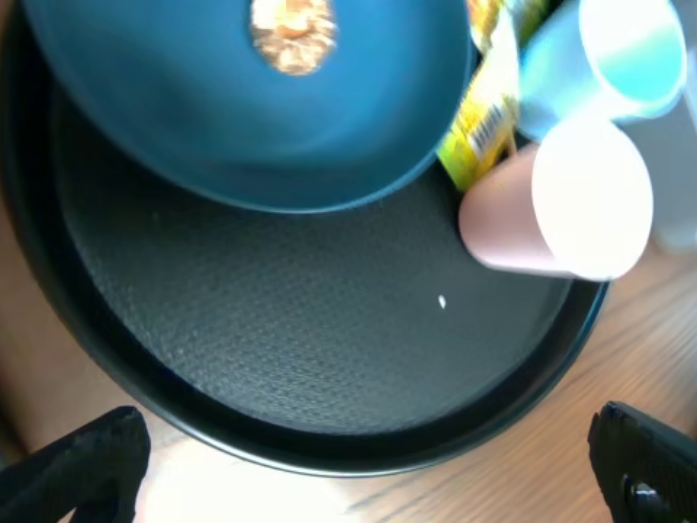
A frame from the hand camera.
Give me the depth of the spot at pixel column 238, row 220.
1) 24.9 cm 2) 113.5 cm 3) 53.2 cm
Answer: 1) 24.9 cm
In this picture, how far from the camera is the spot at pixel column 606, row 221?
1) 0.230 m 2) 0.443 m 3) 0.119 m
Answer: 1) 0.230 m
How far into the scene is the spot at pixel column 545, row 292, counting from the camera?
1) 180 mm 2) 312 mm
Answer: 2) 312 mm
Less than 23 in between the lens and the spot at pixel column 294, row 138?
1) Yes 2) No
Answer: 1) Yes
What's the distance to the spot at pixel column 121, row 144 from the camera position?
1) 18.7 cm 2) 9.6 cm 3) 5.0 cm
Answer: 1) 18.7 cm
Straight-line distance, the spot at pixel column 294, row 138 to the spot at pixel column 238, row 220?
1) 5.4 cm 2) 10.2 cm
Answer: 1) 5.4 cm
